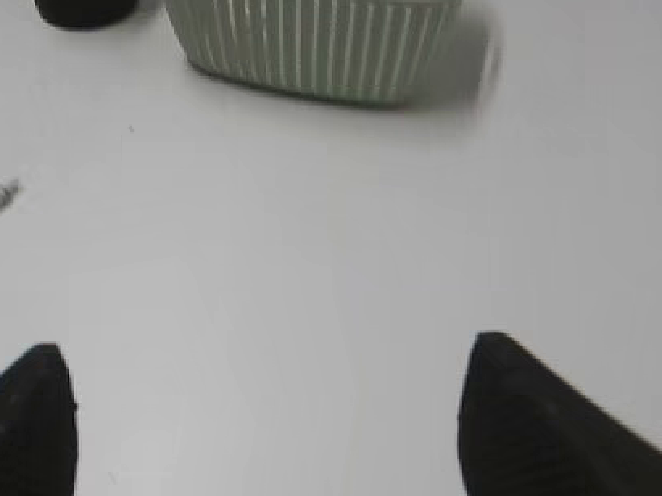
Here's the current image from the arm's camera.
Tell me the distance from the viewpoint to the point at (197, 319).
A) 42 cm
B) 86 cm
A
How far is the point at (231, 197) from where the picture was taken?
A) 47 cm
B) 23 cm
A
What is the direct line distance between the point at (231, 197) and the point at (197, 319)?
A) 9 cm
B) 16 cm
C) 55 cm
D) 30 cm
A
Measure how far the point at (53, 177) and the point at (107, 252) are from each other.
A) 10 cm
B) 7 cm
B
distance the point at (559, 330) and the point at (493, 329)
[cm] No need to be exact.
3 cm.
Give me the range from the camera to the point at (107, 252).
A) 44 cm
B) 31 cm
A
